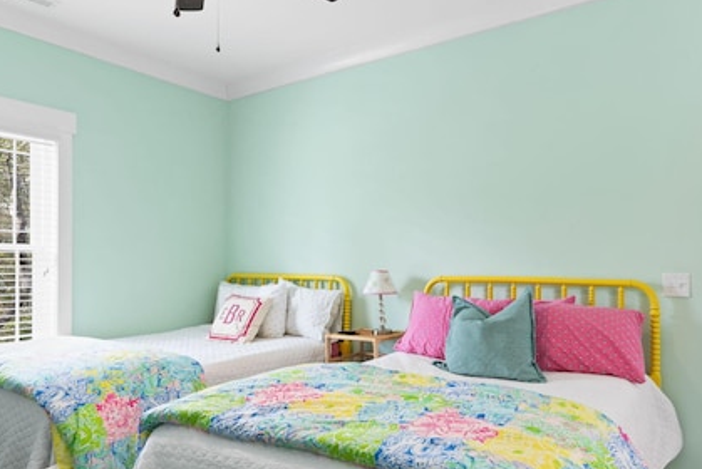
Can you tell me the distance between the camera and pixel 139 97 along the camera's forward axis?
166 inches

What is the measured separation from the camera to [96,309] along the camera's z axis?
3.89 m

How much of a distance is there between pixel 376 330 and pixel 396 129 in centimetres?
136

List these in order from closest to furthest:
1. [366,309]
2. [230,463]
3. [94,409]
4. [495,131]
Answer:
[230,463], [94,409], [495,131], [366,309]

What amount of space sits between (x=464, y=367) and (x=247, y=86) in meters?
3.16

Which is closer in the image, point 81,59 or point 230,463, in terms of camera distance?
point 230,463

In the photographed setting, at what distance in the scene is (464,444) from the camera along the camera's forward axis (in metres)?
1.41

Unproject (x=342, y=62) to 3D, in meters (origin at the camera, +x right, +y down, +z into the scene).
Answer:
(-0.05, -1.22, 4.02)

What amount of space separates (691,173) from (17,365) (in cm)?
334

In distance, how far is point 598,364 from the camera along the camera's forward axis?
240cm

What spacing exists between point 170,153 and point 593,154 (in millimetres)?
3084

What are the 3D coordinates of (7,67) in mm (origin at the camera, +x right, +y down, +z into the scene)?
(-2069, -999, 3565)

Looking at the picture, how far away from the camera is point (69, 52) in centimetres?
384

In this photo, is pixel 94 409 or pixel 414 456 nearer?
pixel 414 456

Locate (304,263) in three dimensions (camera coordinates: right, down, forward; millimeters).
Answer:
(-351, 233, 4244)

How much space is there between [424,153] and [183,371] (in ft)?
6.44

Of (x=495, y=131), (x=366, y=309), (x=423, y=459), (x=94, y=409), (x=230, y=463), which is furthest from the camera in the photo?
(x=366, y=309)

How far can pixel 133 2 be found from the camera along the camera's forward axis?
338 centimetres

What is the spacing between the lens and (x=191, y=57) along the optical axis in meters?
4.22

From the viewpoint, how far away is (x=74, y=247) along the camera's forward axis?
3.80 m

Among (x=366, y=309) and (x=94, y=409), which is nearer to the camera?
(x=94, y=409)

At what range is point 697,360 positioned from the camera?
253 centimetres

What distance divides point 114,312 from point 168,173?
1.12m
